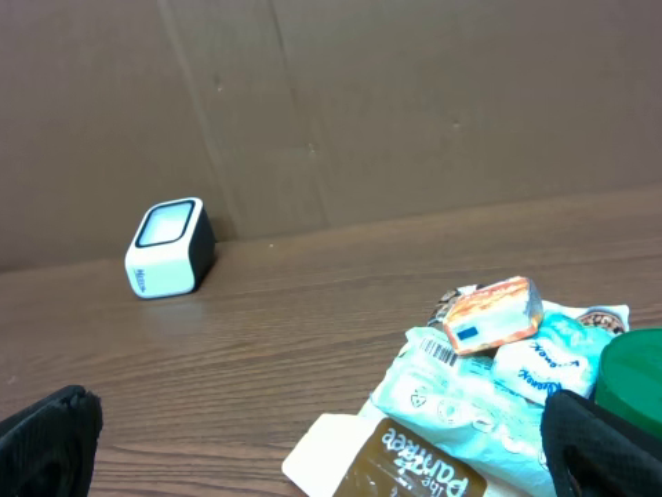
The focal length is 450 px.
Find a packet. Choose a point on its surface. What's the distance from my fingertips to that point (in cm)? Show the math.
Where the fingertips would meet: pixel (328, 411), depth: about 9.5 cm
Packet: pixel (439, 394), depth: about 24.7 cm
Forward = object depth - fingertip depth = 24.7 - 9.5 = 15.2 cm
Right of the fingertips: about 6.1 cm
Down from the fingertips: about 4.7 cm
Straight-line distance = sqrt(forward^2 + right^2 + down^2) = sqrt(15.2^2 + 6.1^2 + 4.7^2) = 17.0 cm
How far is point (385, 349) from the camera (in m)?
0.387
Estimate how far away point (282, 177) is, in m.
0.640
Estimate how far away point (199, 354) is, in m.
0.444
